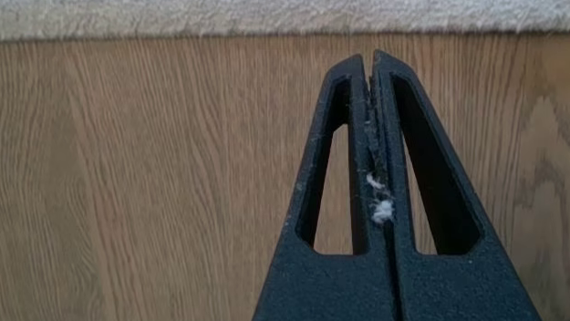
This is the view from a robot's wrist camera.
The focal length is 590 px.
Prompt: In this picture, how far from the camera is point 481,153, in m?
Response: 0.504 metres

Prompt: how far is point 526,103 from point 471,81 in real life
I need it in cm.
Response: 5.1 centimetres

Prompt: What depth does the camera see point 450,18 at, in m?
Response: 0.444 metres

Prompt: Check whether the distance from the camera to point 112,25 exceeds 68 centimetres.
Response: Nope

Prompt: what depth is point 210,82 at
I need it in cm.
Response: 49.6 centimetres

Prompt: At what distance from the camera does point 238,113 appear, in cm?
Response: 50.5 centimetres

